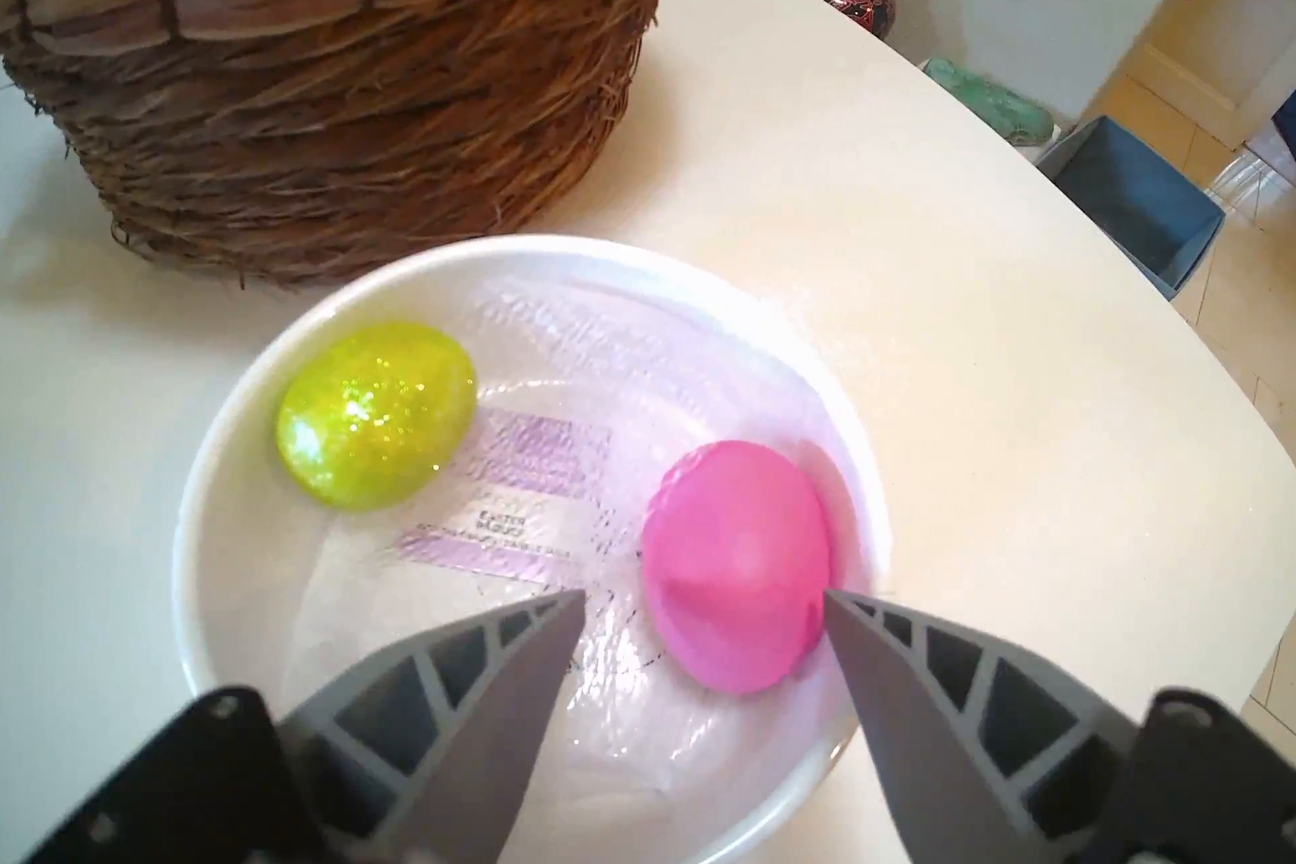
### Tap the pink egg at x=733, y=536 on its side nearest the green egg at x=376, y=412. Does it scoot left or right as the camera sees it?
Right.

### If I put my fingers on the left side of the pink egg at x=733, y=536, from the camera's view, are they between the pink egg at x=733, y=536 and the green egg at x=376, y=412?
Yes.

